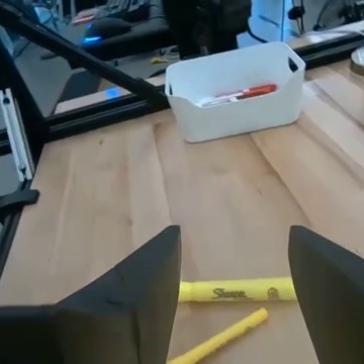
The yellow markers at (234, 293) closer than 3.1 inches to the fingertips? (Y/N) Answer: N
